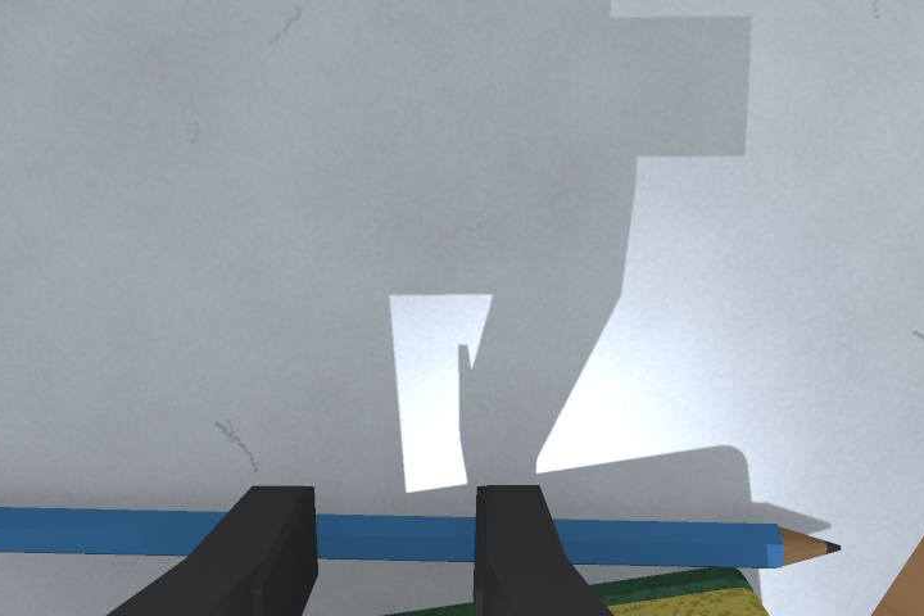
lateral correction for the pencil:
0.4 centimetres left
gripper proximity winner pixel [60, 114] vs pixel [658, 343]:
Pixel [658, 343]
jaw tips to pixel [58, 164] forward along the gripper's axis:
0.9 centimetres
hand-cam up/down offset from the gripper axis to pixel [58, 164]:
5.4 centimetres up
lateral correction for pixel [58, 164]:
Left
